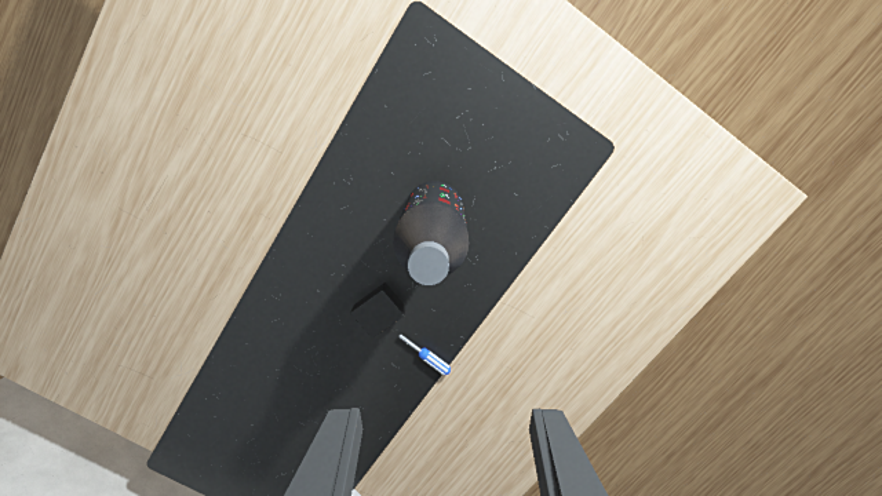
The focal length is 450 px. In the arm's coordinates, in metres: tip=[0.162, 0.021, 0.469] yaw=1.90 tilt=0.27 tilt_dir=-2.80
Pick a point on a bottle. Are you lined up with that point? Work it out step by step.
Bottle: pixel (432, 232)
Where the gripper would land: (445, 182)
Gap right in the picture ≈ -0.011 m
Gap up in the picture ≈ -0.012 m
Picture right, in the arm's axes = (cos(yaw), sin(yaw)) = (cos(1.90), sin(1.90)) = (-0.323, 0.946)
Picture up, in the arm's axes = (-sin(yaw), cos(yaw)) = (-0.946, -0.323)
Move = gap right × picture right + gap up × picture up = -0.011 × (-0.323, 0.946) + (-0.012) × (-0.946, -0.323) = (0.015, -0.007) m
New position = tip + move = (0.162, 0.021) + (0.015, -0.007) = (0.177, 0.014) m
Length of the move = √(0.015² + (-0.007)²) = 0.017 m
Lined up (within 0.02 m)? 0.017 < 0.02, so yes
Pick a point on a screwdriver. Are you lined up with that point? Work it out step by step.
Screwdriver: pixel (430, 358)
Where the gripper would land: (445, 182)
Gap right in the picture ≈ -0.020 m
Gap up in the picture ≈ -0.215 m
Picture right, in the arm's axes = (cos(yaw), sin(yaw)) = (cos(1.90), sin(1.90)) = (-0.323, 0.946)
Picture up, in the arm's axes = (-sin(yaw), cos(yaw)) = (-0.946, -0.323)
Move = gap right × picture right + gap up × picture up = -0.020 × (-0.323, 0.946) + (-0.215) × (-0.946, -0.323) = (0.210, 0.051) m
New position = tip + move = (0.162, 0.021) + (0.210, 0.051) = (0.372, 0.072) m
Length of the move = √(0.210² + 0.051²) = 0.216 m
Lined up (within 0.02 m)? 0.216 ≥ 0.02, so no
